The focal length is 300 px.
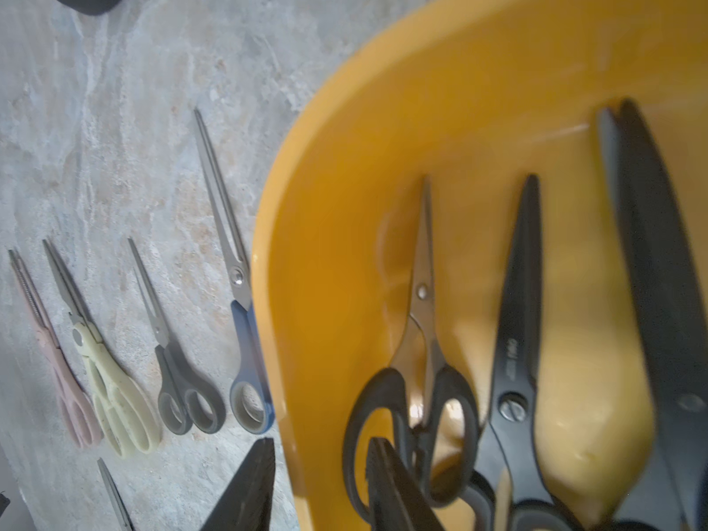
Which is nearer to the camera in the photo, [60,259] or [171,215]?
[171,215]

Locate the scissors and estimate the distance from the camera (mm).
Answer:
(515, 322), 115 mm

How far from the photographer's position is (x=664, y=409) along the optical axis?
100 millimetres

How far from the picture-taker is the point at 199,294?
0.19 metres

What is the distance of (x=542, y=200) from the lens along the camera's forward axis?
10.8cm

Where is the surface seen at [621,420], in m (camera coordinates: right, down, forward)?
(0.093, 0.051, 0.113)

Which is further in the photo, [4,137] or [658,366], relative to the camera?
[4,137]

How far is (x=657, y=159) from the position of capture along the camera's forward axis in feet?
0.30

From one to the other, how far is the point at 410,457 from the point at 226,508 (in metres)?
0.07

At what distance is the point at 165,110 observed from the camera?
16.7cm

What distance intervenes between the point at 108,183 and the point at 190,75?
11.2 centimetres

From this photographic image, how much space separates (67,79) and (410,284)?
0.27 metres

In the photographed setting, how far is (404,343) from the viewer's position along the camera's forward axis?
126 millimetres

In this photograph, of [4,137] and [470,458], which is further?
[4,137]

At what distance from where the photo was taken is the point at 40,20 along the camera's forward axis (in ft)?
0.64

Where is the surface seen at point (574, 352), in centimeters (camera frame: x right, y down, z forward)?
(7.8, 2.9, 11.4)

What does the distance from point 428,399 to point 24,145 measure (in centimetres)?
38.1

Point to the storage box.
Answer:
(312, 207)

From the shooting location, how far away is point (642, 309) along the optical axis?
0.322ft
